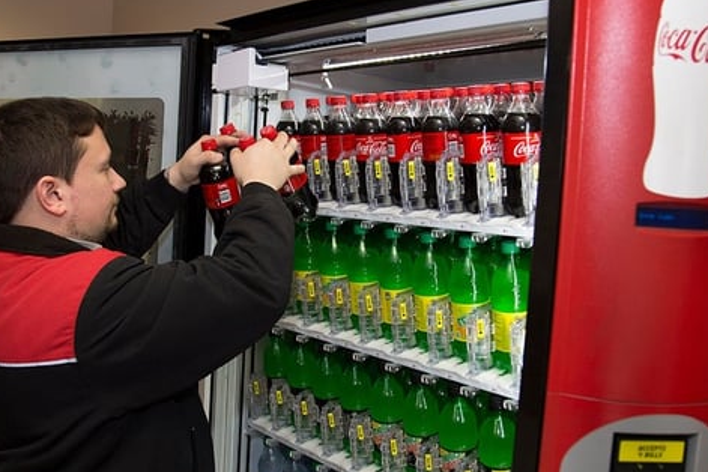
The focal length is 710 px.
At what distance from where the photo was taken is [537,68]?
194 centimetres

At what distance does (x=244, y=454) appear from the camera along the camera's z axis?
7.65 feet

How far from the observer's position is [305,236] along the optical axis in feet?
7.50

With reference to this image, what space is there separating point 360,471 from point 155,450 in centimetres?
71

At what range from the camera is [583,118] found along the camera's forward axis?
3.82 feet

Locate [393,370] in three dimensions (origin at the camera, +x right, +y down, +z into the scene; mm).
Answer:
(115, 396, 2072)

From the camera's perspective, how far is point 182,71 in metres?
2.07

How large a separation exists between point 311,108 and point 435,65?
38 centimetres

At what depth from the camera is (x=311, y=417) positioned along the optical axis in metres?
2.19

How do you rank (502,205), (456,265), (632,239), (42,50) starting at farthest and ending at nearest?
(42,50)
(456,265)
(502,205)
(632,239)

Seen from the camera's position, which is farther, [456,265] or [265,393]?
[265,393]

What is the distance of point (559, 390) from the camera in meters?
1.20

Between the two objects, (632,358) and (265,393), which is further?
(265,393)

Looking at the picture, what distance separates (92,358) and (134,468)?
290 millimetres

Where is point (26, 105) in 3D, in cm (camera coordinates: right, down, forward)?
(-71, -28, 153)

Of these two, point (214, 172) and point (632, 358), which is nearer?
point (632, 358)

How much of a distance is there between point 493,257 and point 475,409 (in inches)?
18.1

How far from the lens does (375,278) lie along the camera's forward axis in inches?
82.9

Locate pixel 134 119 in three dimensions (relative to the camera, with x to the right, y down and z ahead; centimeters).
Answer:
(-68, -36, 219)

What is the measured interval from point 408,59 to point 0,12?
4.03 m

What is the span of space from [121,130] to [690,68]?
1663 mm

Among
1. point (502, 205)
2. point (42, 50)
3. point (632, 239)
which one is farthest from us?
point (42, 50)

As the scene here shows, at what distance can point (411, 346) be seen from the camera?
74.0 inches
